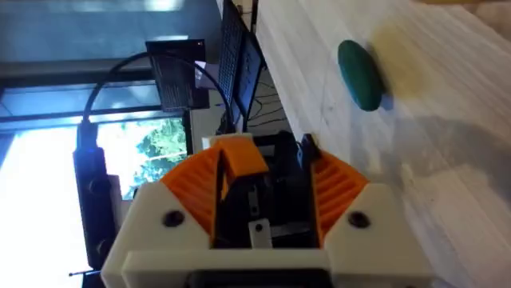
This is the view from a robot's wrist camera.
Could you tell me whether the green vegetable near (359, 73) would fit into a gap 2 inches wide? (Y/N)
Y
Estimate the camera's range to the green vegetable near (359, 73). Round it.
about 12 inches
